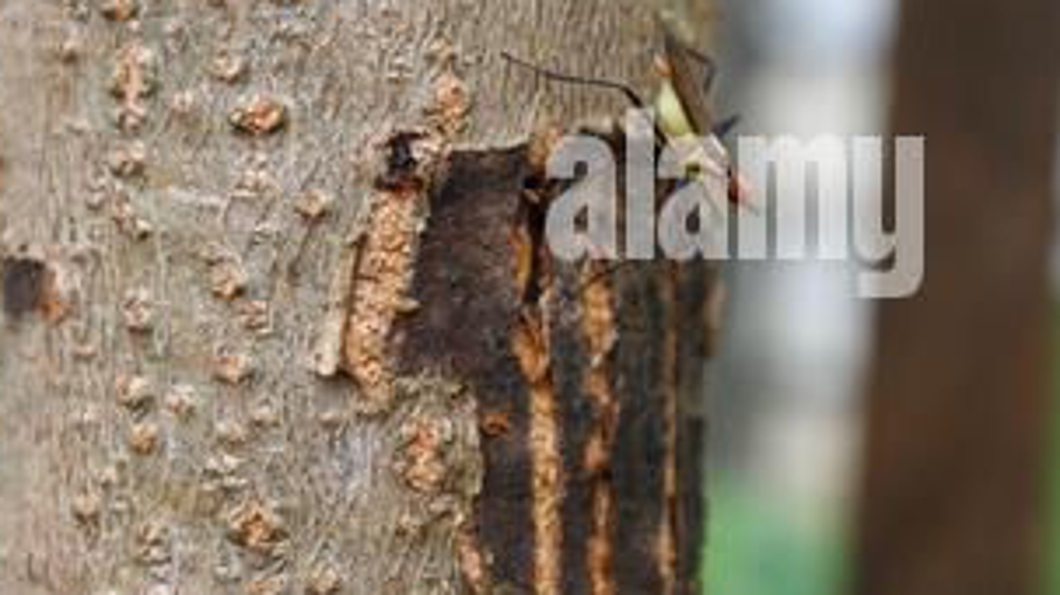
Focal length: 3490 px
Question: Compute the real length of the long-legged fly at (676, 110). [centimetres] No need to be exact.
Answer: 2 centimetres.

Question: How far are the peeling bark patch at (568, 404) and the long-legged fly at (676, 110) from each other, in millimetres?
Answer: 21 millimetres.

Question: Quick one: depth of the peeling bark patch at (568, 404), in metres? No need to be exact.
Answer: 0.23 metres.

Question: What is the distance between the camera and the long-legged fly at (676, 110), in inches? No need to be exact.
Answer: 9 inches.

